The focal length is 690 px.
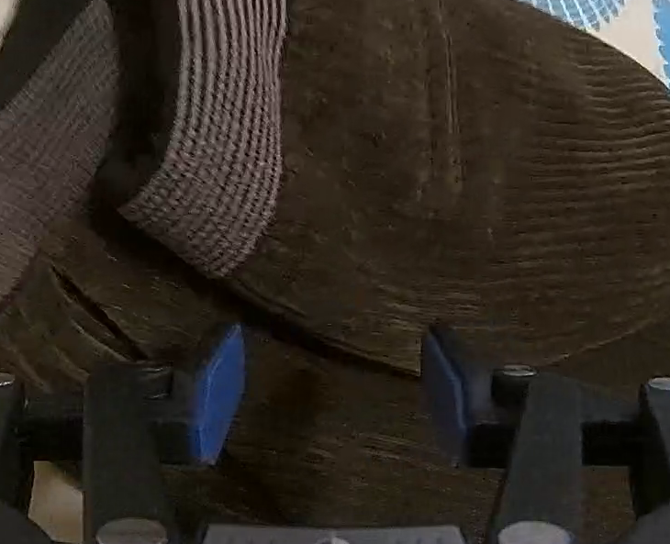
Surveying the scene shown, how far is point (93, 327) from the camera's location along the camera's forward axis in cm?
16.5

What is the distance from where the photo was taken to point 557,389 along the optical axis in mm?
99

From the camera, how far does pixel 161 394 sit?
0.098 metres

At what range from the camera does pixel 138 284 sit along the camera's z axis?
169 millimetres

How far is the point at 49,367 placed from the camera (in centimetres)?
16.0

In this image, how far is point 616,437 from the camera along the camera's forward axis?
0.095 metres
